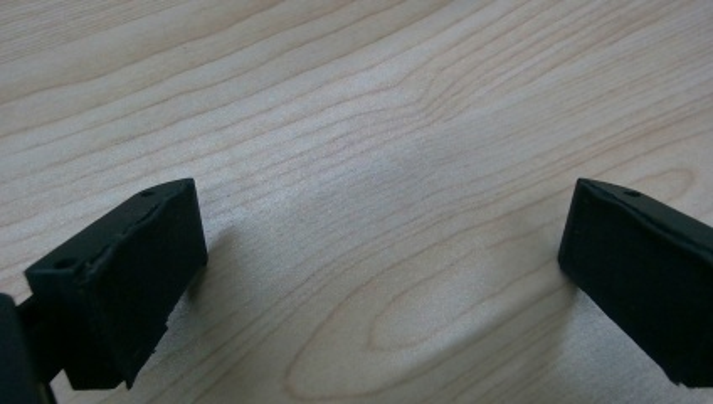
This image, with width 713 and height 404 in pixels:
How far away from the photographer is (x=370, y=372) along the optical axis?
8.6 centimetres

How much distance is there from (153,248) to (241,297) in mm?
31

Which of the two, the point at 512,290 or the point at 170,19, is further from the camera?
the point at 170,19

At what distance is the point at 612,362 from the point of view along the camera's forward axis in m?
0.087

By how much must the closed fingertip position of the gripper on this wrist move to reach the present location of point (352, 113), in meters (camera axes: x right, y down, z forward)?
(-0.011, -0.029, 0.002)

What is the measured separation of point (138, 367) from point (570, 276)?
9.8 cm

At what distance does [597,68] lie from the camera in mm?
122

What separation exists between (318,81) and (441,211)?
0.057 meters

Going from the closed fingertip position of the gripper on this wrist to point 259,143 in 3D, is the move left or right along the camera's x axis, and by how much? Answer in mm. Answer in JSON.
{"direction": "left", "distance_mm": 39}

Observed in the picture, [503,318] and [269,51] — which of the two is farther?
[269,51]

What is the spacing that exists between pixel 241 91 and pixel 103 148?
44 mm

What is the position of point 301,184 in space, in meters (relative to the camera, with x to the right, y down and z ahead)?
(-0.016, -0.005, 0.105)

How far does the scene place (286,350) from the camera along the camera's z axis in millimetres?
88

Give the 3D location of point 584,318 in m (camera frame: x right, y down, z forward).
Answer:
(0.057, 0.029, 0.091)

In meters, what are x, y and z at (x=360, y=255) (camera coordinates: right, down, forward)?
(0.001, 0.014, 0.097)

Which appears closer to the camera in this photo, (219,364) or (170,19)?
(219,364)

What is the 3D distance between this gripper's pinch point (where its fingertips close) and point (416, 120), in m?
0.029

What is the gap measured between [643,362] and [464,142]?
71 mm

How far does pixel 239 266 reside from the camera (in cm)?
9.6

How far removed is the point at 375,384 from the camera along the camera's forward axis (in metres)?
0.085

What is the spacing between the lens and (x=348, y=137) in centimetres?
11.0

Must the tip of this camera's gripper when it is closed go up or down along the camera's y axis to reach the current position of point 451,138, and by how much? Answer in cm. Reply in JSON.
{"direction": "up", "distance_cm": 2.1}

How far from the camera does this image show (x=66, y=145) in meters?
0.108

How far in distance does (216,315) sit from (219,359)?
0.010 m

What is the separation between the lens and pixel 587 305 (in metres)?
0.093
